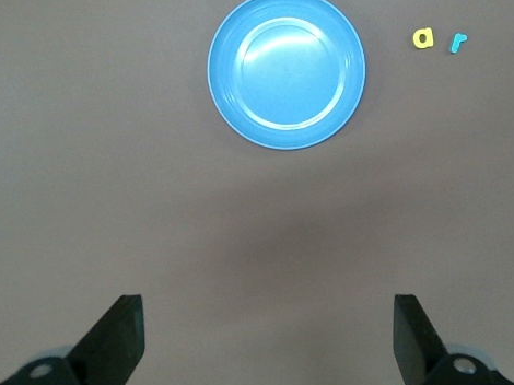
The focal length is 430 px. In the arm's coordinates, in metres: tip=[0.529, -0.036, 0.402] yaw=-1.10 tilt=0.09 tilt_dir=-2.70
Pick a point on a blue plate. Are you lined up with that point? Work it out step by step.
Blue plate: at (287, 65)
Going straight down, the gripper lands at: (289, 136)
Gap right in the image ≈ -0.002 m
Gap up in the image ≈ 0.092 m
Image right, in the arm's axes = (cos(yaw), sin(yaw)) = (cos(-1.10), sin(-1.10)) = (0.454, -0.891)
Image up, in the arm's axes = (-sin(yaw), cos(yaw)) = (0.891, 0.454)
Move = gap right × image right + gap up × image up = -0.002 × (0.454, -0.891) + 0.092 × (0.891, 0.454) = (0.081, 0.044) m
Target = tip + move = (0.529, -0.036) + (0.081, 0.044) = (0.610, 0.008) m
Length of the move = √(0.081² + 0.044²) = 0.092 m
Lined up (within 0.02 m)? 0.092 ≥ 0.02, so no
